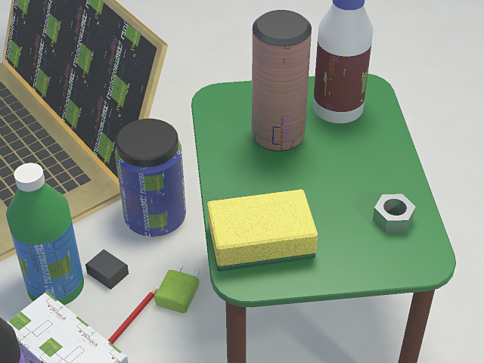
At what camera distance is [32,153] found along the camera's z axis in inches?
47.54

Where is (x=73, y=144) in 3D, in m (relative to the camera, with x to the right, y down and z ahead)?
(-0.233, -0.051, 1.220)

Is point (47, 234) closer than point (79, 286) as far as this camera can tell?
Yes

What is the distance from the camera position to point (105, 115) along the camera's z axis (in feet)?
3.81

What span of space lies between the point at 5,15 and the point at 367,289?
95.1cm

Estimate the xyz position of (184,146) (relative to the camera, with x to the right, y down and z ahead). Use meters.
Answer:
(-0.080, -0.049, 1.235)

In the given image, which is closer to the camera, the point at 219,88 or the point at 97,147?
the point at 219,88

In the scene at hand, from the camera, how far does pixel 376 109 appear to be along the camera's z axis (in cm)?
90.7

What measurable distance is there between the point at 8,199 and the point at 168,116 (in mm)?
266

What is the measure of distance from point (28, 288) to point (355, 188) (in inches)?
16.85

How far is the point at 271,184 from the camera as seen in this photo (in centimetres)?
83.0

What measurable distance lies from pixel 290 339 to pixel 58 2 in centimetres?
56.2

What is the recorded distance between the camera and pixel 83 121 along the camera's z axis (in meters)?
1.20

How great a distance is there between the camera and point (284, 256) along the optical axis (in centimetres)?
75.6

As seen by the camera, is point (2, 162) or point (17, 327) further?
point (2, 162)

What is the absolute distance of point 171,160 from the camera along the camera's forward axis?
103.9 cm

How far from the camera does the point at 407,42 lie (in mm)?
1407

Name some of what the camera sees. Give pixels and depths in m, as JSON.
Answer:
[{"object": "charger", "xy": [177, 290], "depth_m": 1.030}, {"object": "jar", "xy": [150, 177], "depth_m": 1.034}]
